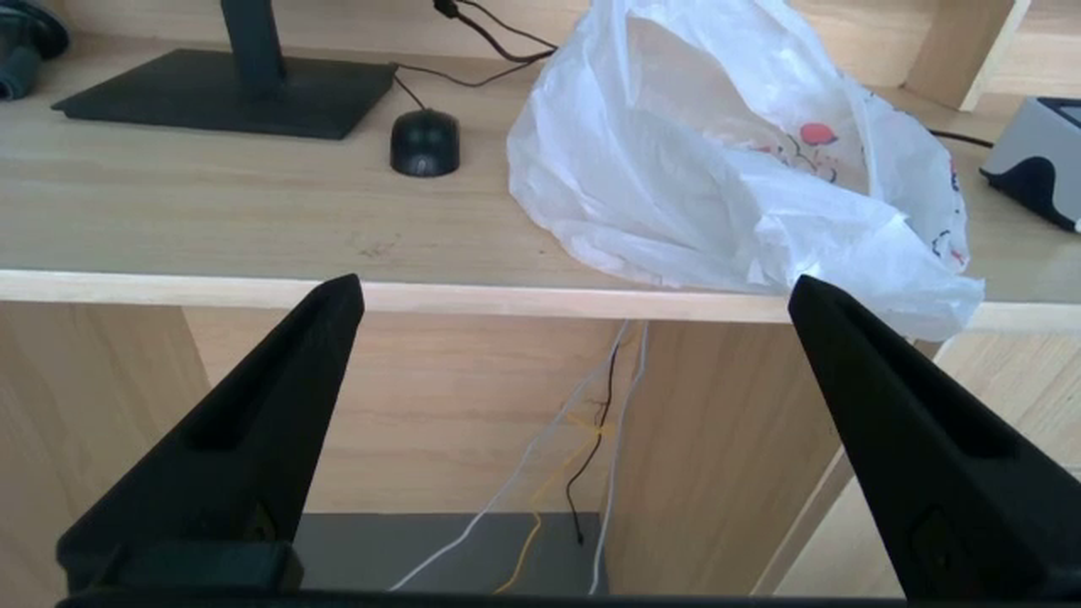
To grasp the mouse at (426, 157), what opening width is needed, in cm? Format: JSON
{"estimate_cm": 5.0}
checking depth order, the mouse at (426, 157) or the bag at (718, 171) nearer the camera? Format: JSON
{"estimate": "bag"}
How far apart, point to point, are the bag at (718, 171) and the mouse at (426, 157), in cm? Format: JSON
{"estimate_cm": 23.6}
